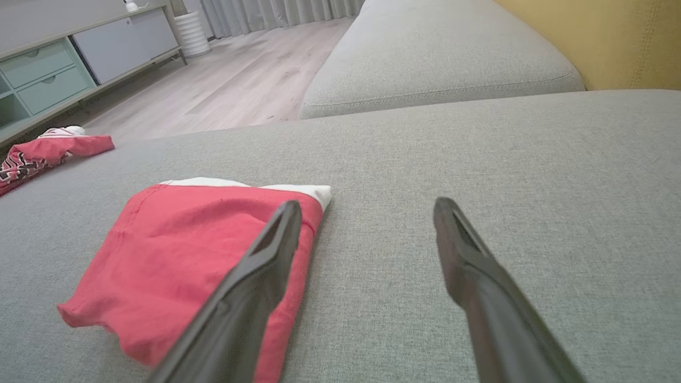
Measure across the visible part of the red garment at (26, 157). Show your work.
True size ≈ 5.4 cm
Endpoints: (20, 144), (35, 175)
Size in pixels = √((35 - 20)² + (175 - 144)²) = 34 px
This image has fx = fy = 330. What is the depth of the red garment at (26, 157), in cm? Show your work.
Depth = focal length · true size / size in pixels = 330 · 5.4 / 34 = 52.4 cm
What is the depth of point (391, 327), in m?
0.203
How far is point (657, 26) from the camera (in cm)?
45.9
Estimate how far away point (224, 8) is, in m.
3.607
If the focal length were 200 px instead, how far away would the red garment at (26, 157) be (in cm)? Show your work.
Depth = focal length · true size / size in pixels = 200 · 5.4 / 34 = 31.8 cm
